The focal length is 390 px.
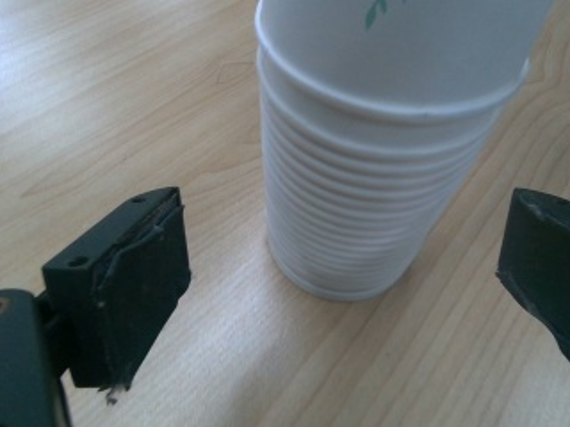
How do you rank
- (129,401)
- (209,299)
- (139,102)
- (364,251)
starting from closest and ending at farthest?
(364,251)
(129,401)
(209,299)
(139,102)

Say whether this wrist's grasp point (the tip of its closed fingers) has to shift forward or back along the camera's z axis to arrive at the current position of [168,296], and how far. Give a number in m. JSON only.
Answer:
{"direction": "back", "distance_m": 0.021}

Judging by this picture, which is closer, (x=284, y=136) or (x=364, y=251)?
(x=284, y=136)

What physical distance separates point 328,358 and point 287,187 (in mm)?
80

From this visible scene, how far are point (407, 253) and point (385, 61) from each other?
8.7 cm

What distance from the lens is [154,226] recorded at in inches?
3.41

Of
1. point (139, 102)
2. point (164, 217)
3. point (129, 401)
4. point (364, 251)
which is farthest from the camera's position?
point (139, 102)

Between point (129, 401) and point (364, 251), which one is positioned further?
point (129, 401)

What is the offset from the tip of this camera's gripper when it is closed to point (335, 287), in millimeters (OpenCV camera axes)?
(1, 25, 50)

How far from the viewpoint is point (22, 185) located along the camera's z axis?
0.676ft

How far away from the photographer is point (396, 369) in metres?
0.157

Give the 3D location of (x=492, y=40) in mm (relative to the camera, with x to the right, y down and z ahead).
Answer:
(40, -33, 70)

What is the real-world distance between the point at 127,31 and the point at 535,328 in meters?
0.312

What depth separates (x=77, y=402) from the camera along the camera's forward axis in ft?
0.496

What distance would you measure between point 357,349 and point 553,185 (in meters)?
0.154

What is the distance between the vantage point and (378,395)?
0.151 meters

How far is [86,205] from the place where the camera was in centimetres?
20.0

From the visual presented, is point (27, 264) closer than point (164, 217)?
No

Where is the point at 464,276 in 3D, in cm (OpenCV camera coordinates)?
(8.7, 3.1, 18.0)

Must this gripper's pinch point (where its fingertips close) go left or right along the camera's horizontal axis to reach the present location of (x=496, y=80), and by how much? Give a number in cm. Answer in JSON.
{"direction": "right", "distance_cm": 2.6}

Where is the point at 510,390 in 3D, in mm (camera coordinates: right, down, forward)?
(93, 74, 151)

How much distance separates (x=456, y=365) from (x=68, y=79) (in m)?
0.273

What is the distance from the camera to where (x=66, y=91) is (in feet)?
0.806

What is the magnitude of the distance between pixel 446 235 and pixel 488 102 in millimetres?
120

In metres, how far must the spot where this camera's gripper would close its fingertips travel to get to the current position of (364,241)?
0.015

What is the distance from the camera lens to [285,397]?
151 millimetres

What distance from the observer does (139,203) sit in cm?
9.0
